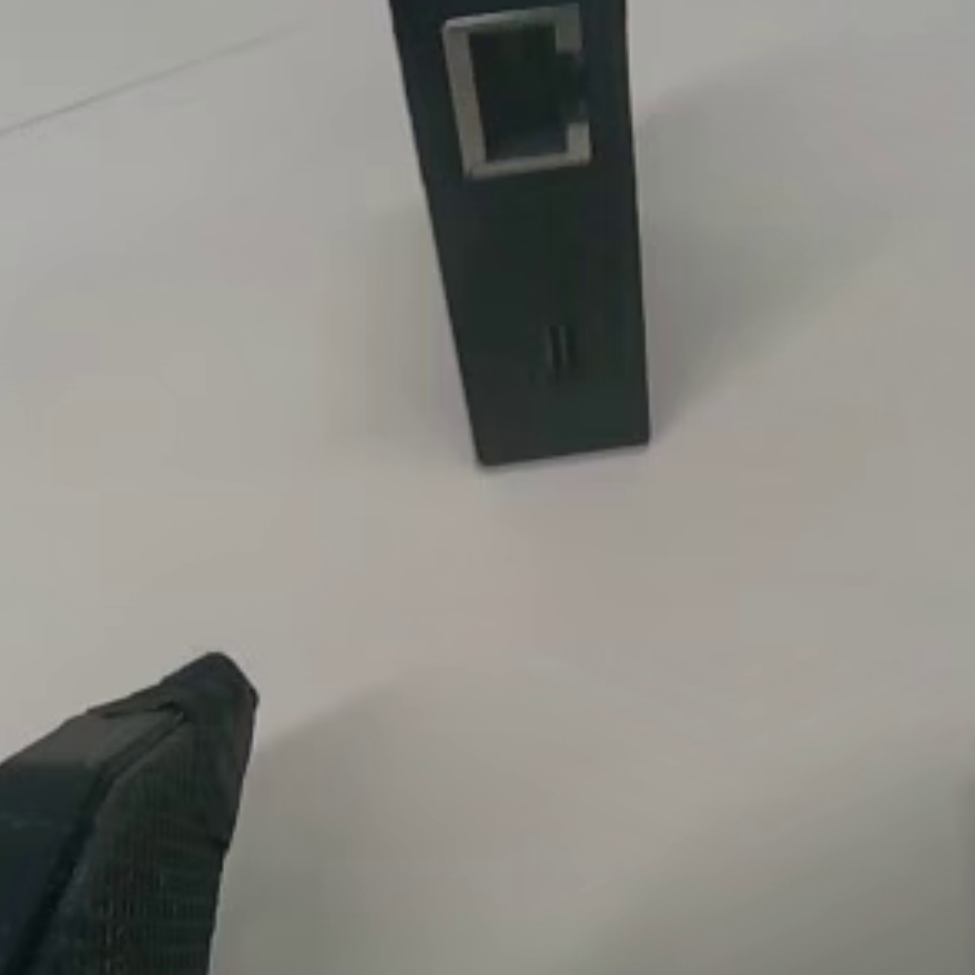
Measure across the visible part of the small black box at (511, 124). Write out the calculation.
Actual size ≈ 1.8 cm
Edge pixels: (412, 132), (632, 116)
Apparent size = √((632 - 412)² + (132 - 116)²) = 221 px
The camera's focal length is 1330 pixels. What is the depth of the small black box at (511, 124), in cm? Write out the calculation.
Depth = focal length × actual size / apparent size = 1330 × 1.8 / 221 = 10.8 cm
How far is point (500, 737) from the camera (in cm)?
11.4
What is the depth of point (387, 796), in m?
0.11
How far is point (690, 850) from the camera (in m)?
0.10
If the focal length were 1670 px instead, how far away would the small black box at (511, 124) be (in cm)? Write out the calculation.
Depth = focal length × actual size / apparent size = 1670 × 1.8 / 221 = 13.6 cm
